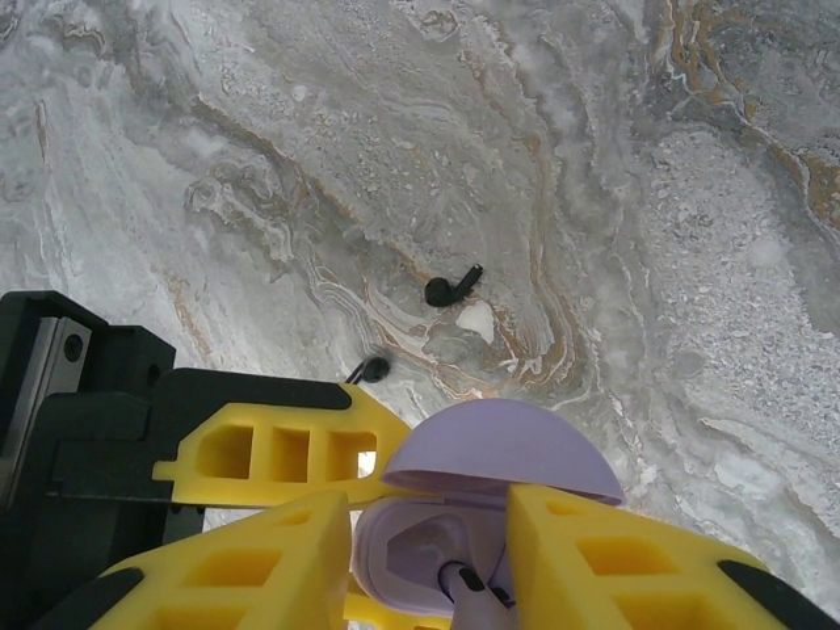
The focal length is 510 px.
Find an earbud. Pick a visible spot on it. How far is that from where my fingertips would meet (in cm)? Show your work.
Where the fingertips would meet: at (427, 509), depth ≈ 9.4 cm
Earbud: at (439, 292), depth ≈ 26.2 cm
Ahead = object depth − fingertip depth = 26.2 − 9.4 = 16.8 cm
Right of the fingertips ≈ 0.7 cm
Down from the fingertips ≈ -4.7 cm
Distance = √(ahead² + right² + down²) = √(16.8² + 0.7² + (-4.7)²) = 17.5 cm
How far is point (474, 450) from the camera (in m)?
0.092
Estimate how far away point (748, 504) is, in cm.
20.9
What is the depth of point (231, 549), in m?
0.071
